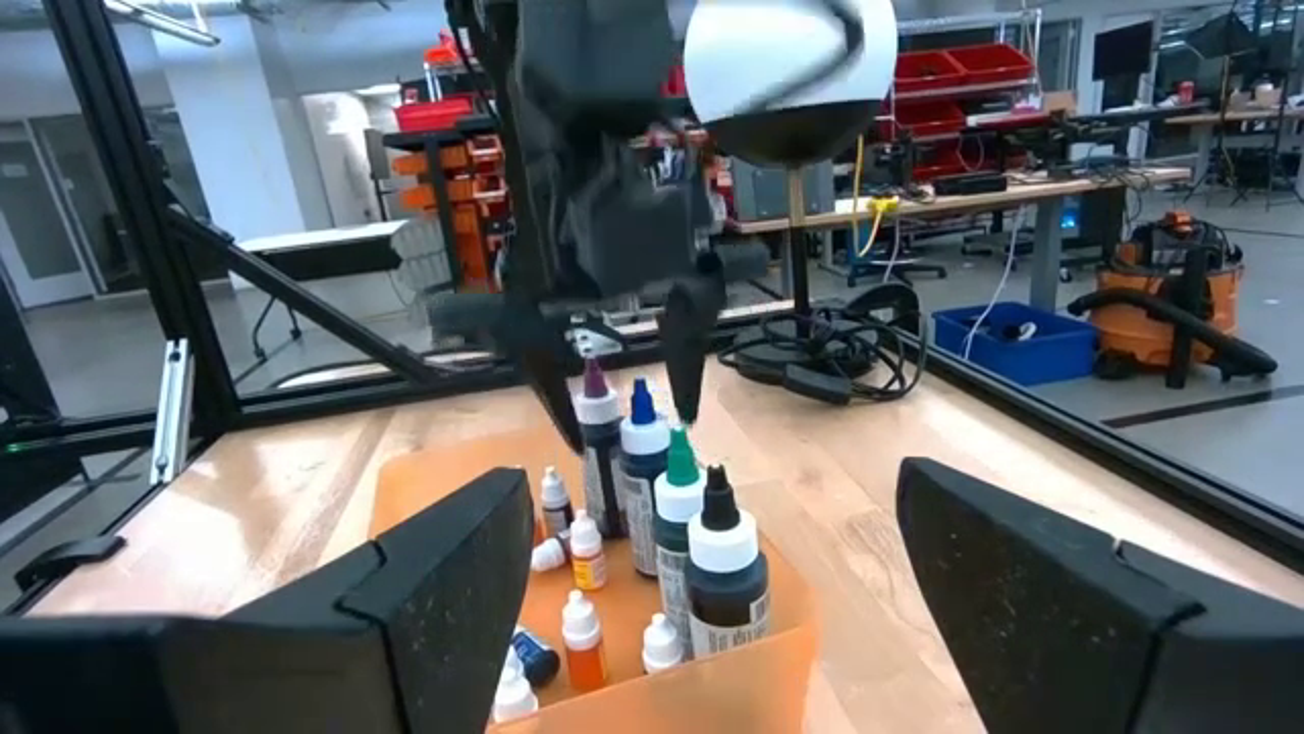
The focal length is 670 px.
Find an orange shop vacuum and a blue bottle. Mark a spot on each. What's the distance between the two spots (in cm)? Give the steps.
Orange shop vacuum: pixel (1162, 304), depth ≈ 232.7 cm
Blue bottle: pixel (644, 431), depth ≈ 36.4 cm
Gap across the image ≈ 182.6 cm
Depth gap = 232.7 − 36.4 = 196.3 cm
Total distance = √(gap across the image² + depth gap²) = √(182.6² + 196.3²) = 268.1 cm
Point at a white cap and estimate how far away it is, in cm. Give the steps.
Pixel: (581, 628)
Edges: (581, 592), (581, 649)
Size in the image = 649 − 592 = 57 px
Actual size ≈ 2.5 cm
Depth = focal length × actual size ÷ size in the image = 670 × 2.5 ÷ 57 = 29.4 cm
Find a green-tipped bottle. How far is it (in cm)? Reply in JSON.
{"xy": [681, 486], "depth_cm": 27.6}
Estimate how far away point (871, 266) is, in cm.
361.1
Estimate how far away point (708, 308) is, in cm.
35.9
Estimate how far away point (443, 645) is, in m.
0.071
